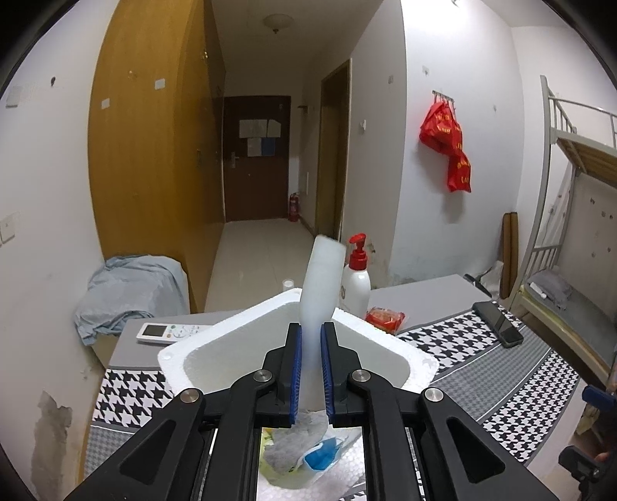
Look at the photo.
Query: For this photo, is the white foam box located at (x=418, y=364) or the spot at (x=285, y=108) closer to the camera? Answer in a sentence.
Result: In the comparison between the white foam box located at (x=418, y=364) and the spot at (x=285, y=108), the closer to the camera is the white foam box located at (x=418, y=364).
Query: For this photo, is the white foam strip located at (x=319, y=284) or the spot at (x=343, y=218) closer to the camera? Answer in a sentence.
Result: In the comparison between the white foam strip located at (x=319, y=284) and the spot at (x=343, y=218), the closer to the camera is the white foam strip located at (x=319, y=284).
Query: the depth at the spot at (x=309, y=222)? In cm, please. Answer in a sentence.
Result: From where the picture was taken, the spot at (x=309, y=222) is about 330.6cm away.
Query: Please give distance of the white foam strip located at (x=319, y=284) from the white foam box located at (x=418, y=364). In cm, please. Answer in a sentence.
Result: As the crow flies, the white foam strip located at (x=319, y=284) to the white foam box located at (x=418, y=364) is 11.7cm.
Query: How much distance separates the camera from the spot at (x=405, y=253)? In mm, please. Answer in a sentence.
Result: From where the picture was taken, the spot at (x=405, y=253) is about 1514mm away.
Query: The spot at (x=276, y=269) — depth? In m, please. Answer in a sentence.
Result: Measured from the camera, the spot at (x=276, y=269) is 2.311m away.
